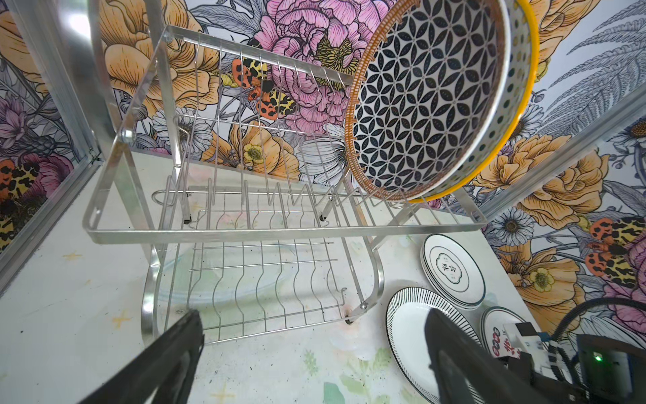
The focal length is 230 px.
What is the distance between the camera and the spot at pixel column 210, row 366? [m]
approx. 0.343 m
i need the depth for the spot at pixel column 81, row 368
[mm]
approx. 299 mm
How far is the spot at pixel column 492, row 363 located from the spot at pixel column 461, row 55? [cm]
approx. 23.1 cm
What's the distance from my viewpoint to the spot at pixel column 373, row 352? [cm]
approx. 43.1 cm
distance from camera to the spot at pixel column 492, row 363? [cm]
approx. 6.7 cm
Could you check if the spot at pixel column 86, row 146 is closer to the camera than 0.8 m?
yes
